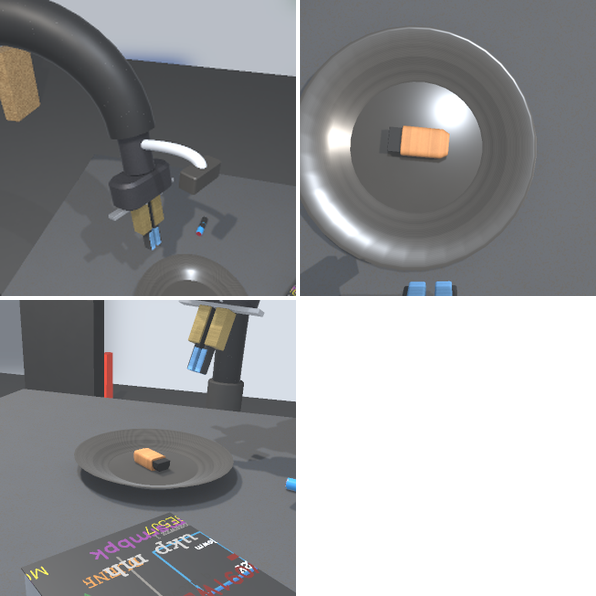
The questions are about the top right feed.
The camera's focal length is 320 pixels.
From the lens, the plug near (419, 142) is about 27 centimeters away.
As the crow flies, the plug near (419, 142) to the plate near (409, 190) is 5 centimeters.
The point at (388, 278) lies at roughly 28 centimeters from the camera.
As the crow flies, the point at (483, 178) to the point at (388, 278) is 12 centimeters.
Along the camera's viewing axis, the plate near (409, 190) is 28 centimeters out.
The distance of the point at (390, 206) from the point at (484, 156) is about 9 centimeters.
